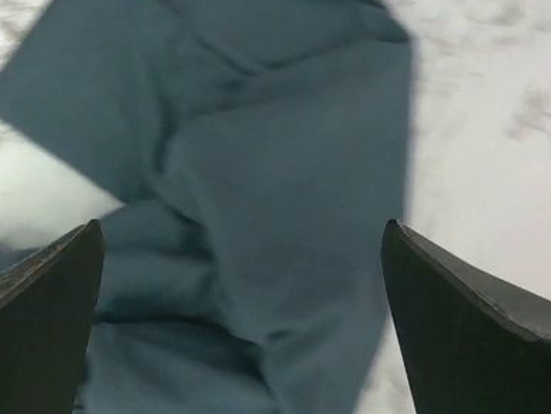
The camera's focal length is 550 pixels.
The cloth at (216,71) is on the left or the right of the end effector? left
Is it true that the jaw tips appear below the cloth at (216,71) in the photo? yes
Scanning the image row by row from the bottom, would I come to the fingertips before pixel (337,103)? yes
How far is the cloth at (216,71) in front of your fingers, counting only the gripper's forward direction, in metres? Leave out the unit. 0.204
